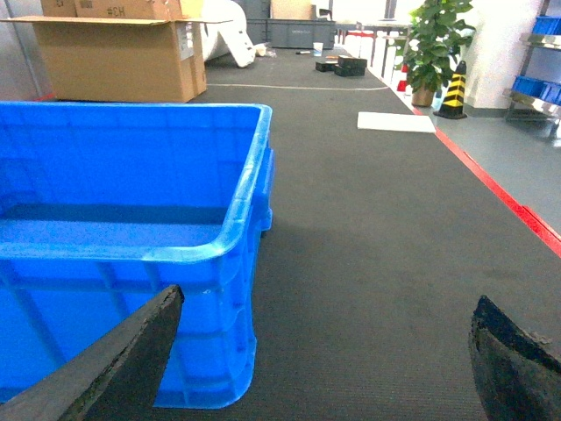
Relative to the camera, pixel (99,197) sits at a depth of 54 centimeters.
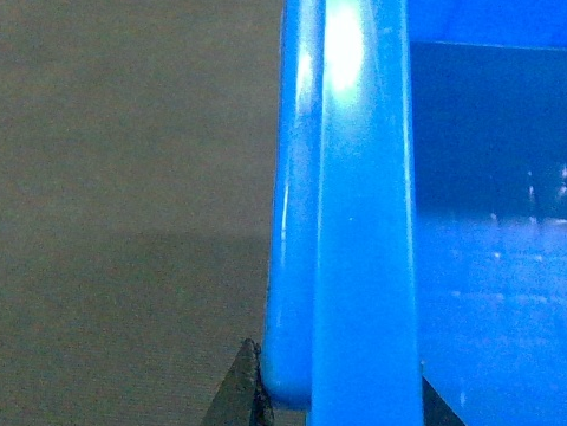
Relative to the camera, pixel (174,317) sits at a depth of 34 centimeters.
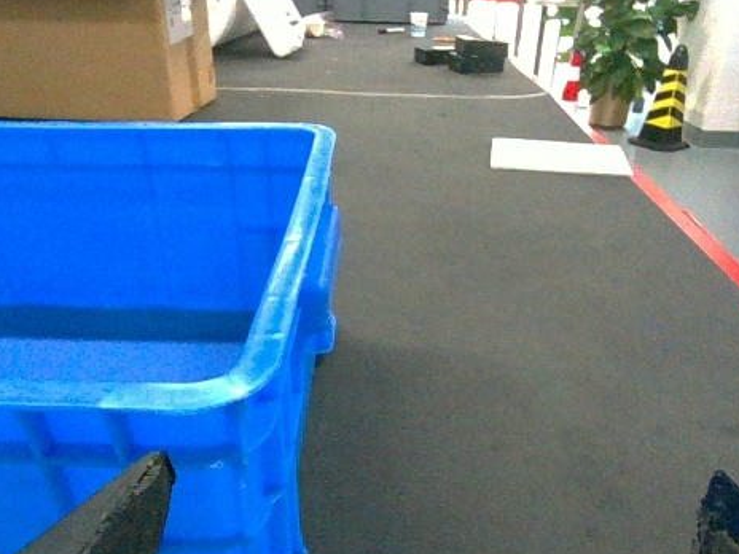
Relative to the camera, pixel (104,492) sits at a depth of 9 centimeters.
